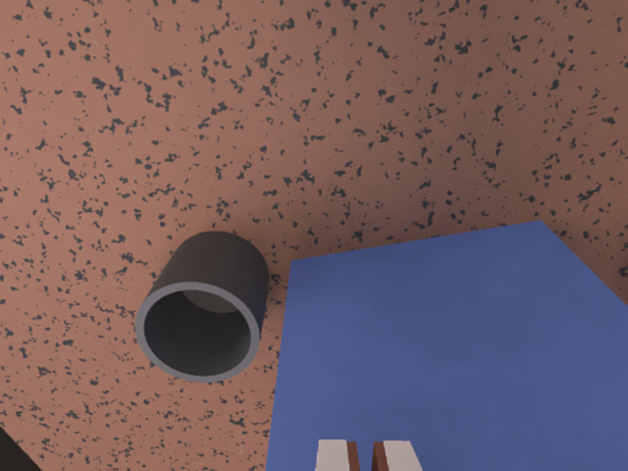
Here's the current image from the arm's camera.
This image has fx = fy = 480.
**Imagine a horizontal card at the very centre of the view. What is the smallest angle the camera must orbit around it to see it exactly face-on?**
26°

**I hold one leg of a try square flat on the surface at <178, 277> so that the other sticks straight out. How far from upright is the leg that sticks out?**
90°

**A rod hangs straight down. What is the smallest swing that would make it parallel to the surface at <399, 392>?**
0°

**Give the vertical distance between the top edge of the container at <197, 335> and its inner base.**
4.9 centimeters

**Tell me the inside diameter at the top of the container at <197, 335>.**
4.8 centimeters

